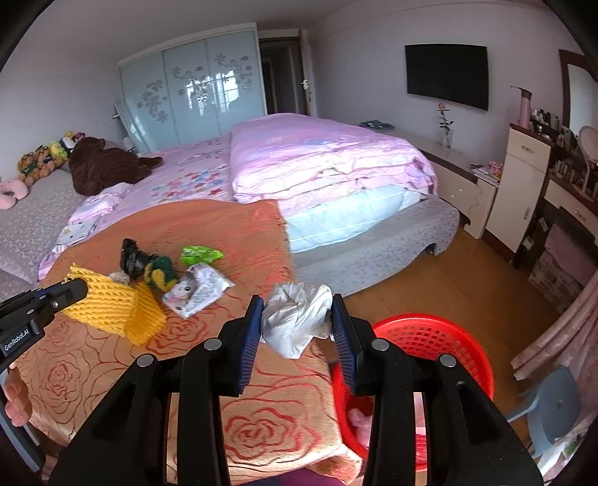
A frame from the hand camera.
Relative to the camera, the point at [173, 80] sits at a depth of 7.9 ft.
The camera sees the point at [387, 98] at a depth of 6.6 ft.
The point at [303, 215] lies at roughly 2.6 ft from the camera.
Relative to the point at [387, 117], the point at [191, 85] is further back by 1.4 ft.
